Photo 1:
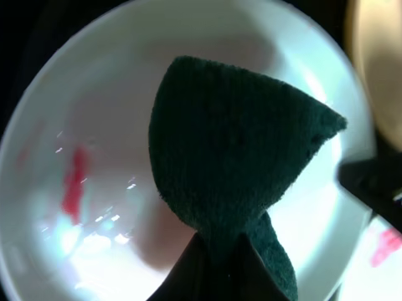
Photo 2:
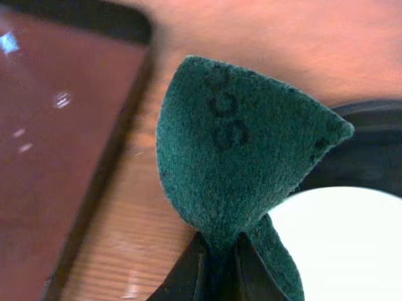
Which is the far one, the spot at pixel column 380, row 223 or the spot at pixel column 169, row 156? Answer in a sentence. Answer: The spot at pixel column 380, row 223 is more distant.
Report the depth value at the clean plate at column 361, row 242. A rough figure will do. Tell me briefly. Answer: About 18cm from the camera.
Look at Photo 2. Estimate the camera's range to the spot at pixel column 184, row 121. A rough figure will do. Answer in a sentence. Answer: I'd say 9cm.
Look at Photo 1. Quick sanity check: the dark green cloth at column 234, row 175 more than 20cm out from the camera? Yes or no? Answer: No
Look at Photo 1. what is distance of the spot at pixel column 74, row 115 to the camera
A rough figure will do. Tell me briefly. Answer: Estimated at 13cm.
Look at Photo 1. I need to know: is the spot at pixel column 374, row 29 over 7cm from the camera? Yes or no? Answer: Yes
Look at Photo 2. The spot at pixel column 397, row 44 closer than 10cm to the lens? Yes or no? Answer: No
